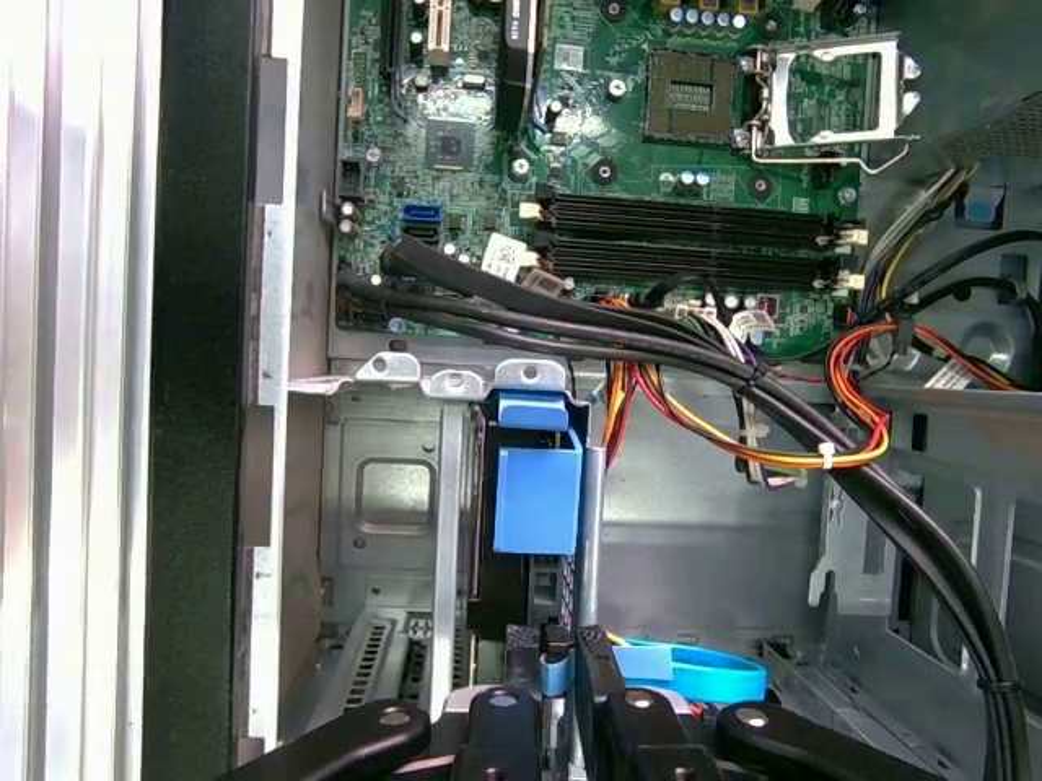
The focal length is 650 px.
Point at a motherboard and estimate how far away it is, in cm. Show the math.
Pixel: (556, 142)
Edge pixels: (340, 146), (858, 180)
Size in pixels = sqrt((858 - 340)**2 + (180 - 146)**2) = 519 px
Real size ~ 24.3 cm
Distance = focal length * real size / size in pixels = 650 * 24.3 / 519 = 30.4 cm
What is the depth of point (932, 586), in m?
0.209
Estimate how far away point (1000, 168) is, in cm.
29.6
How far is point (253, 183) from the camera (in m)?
0.137
